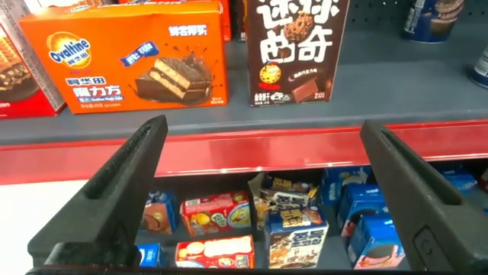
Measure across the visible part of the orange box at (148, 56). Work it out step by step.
True span ~ 17.9 cm
Opposite edges: (42, 62), (223, 52)
Apparent span = sqrt((223 - 42)**2 + (62 - 52)**2) = 181 px
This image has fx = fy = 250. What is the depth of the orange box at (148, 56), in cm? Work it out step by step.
Depth = focal length * true span / apparent span = 250 * 17.9 / 181 = 24.7 cm
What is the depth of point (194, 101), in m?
0.280
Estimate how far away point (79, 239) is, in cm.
6.4
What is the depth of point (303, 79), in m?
0.263
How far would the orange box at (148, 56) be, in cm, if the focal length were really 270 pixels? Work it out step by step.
Depth = focal length * true span / apparent span = 270 * 17.9 / 181 = 26.7 cm
